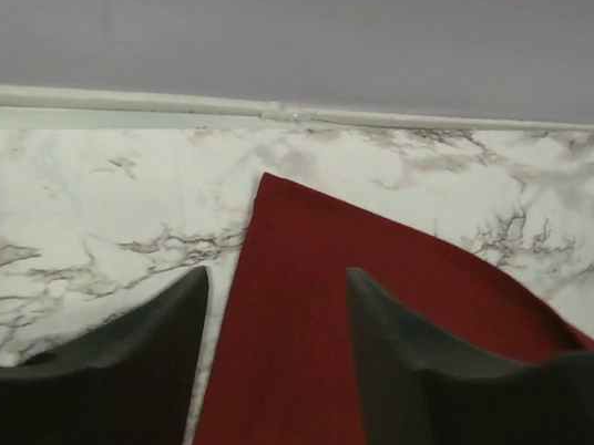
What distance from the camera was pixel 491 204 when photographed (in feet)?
1.142

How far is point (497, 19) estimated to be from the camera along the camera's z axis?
28.6 centimetres

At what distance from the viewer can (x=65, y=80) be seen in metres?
0.252

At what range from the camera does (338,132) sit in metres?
0.313

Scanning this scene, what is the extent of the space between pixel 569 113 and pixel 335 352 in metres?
0.314

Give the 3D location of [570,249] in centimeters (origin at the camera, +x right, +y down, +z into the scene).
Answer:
(23.3, 2.3, 36.7)

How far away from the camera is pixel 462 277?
31.8 cm

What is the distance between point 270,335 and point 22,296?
0.443 ft

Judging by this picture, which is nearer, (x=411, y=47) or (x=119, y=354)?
(x=119, y=354)

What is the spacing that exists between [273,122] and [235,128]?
0.091 feet

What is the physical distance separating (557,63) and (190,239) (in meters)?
0.301

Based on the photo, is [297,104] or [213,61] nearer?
[213,61]

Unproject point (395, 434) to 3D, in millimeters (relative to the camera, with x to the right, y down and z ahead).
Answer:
(19, 41, 83)

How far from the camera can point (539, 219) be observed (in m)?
0.363

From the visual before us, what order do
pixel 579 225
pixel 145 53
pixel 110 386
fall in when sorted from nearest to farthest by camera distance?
pixel 110 386, pixel 145 53, pixel 579 225

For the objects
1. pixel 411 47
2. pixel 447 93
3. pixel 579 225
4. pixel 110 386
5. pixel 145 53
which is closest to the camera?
pixel 110 386

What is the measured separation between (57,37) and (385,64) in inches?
8.03

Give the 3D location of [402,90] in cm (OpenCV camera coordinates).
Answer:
(7.8, -9.8, 32.0)

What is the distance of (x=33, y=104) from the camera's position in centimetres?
24.5

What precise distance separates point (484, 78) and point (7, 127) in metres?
0.319

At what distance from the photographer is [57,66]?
0.247 metres

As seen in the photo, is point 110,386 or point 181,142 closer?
point 110,386

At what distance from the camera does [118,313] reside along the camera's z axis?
0.235 meters
